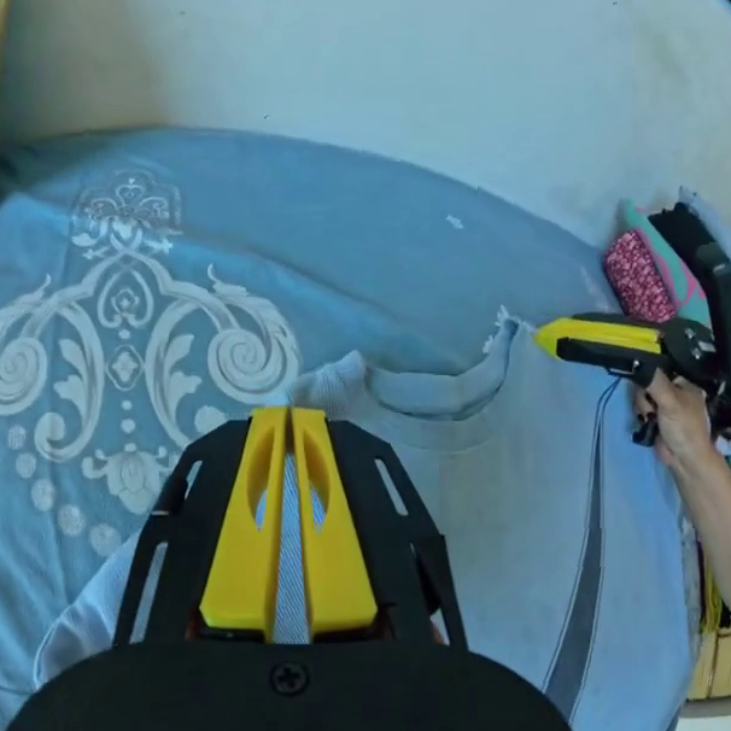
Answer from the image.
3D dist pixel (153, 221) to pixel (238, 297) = 14 cm.
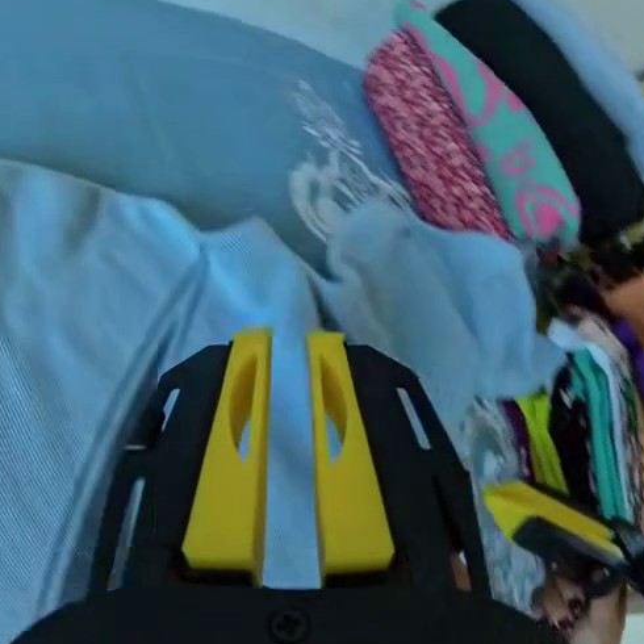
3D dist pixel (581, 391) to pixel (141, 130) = 64 cm.
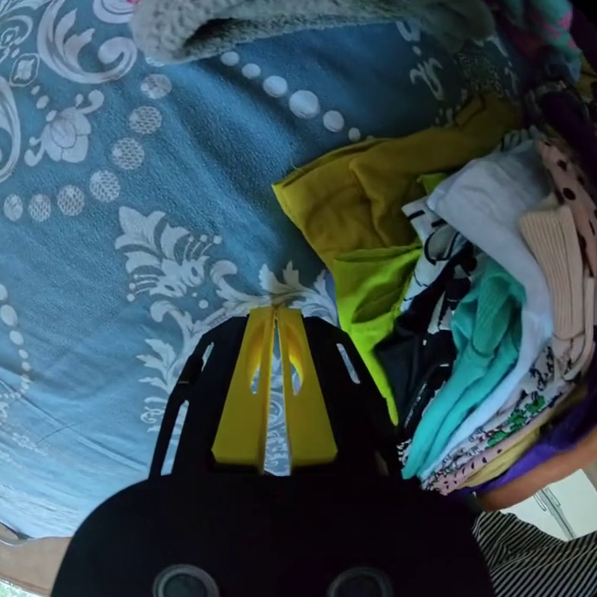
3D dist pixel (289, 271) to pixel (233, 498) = 17 cm.
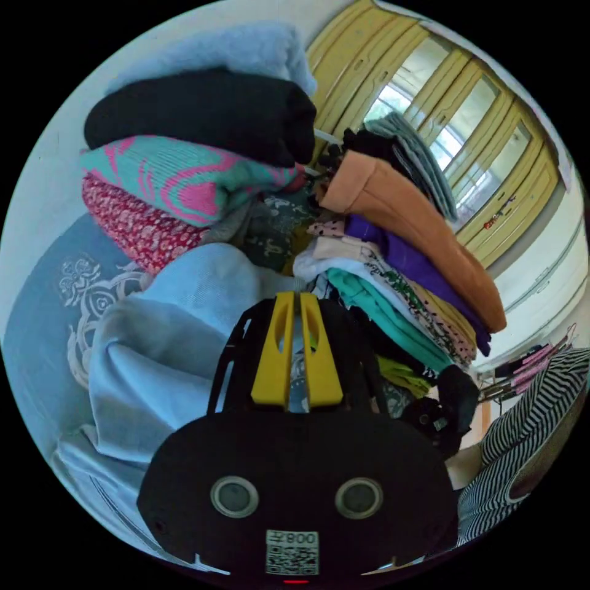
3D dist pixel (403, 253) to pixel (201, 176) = 26 cm.
